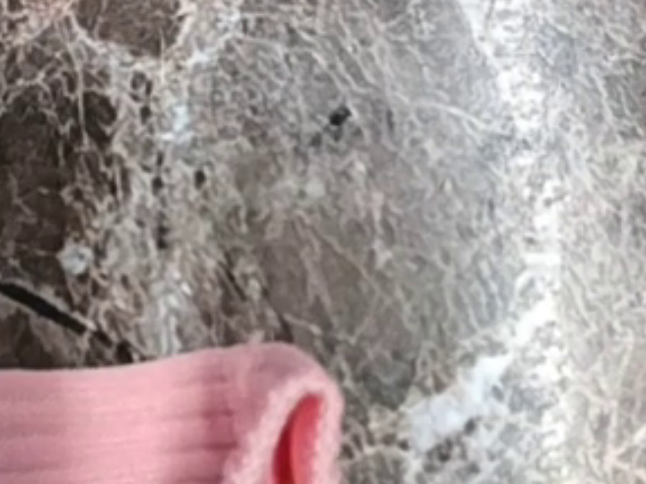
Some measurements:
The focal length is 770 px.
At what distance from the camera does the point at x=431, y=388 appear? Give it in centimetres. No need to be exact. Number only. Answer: 11
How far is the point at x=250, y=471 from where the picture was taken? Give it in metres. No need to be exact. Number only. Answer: 0.10
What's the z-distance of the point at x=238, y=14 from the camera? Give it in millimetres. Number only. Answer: 118
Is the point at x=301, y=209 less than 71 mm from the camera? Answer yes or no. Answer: No
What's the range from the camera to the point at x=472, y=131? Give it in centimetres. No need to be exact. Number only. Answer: 12
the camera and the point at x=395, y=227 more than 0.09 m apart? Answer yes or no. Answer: Yes
